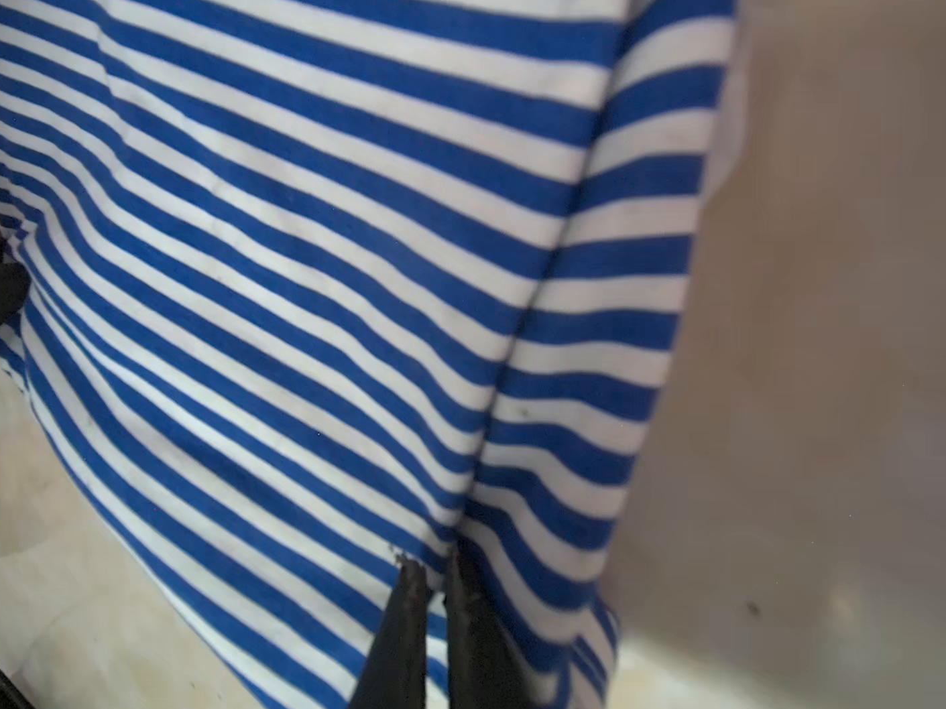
If I want the fingers aimed exactly at the cloth at pixel (342, 168), how do I shift them without going forward? [cm]
Answer:
left 1.7, then up 7.4
What's the range from the camera to the cloth at pixel (342, 168)? [cm] Number only.
Answer:
8.8
